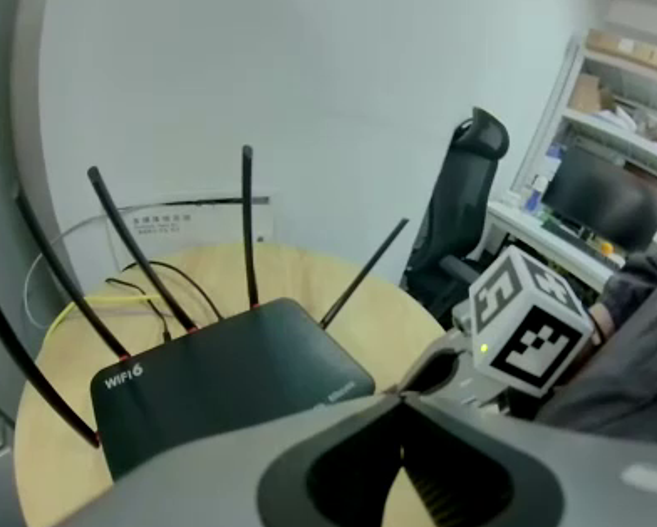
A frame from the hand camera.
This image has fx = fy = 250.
Can you tell if the spot at pixel <196, 93> is more than 20 centimetres away from the camera? Write 1 for yes and 0 for no. Answer: 1
How far is the spot at pixel <292, 286> from where the picture was taken in centimetres? Round it. Spell it out. Answer: forty-three centimetres
The spot at pixel <294, 145> vs the spot at pixel <538, 334>, which is nearer the lens? Answer: the spot at pixel <538, 334>
From the camera, how far is the spot at pixel <222, 153> in centimetres? Round it. Spell it out. Answer: forty-four centimetres
Going by depth from the camera, is the spot at pixel <527, 180> the nearer one relative to the spot at pixel <557, 294>? Write 1 for yes and 0 for no. Answer: 0
need distance the spot at pixel <292, 286> to the spot at pixel <538, 334>
Answer in centimetres. Round it. Spell it out. Answer: thirty-seven centimetres
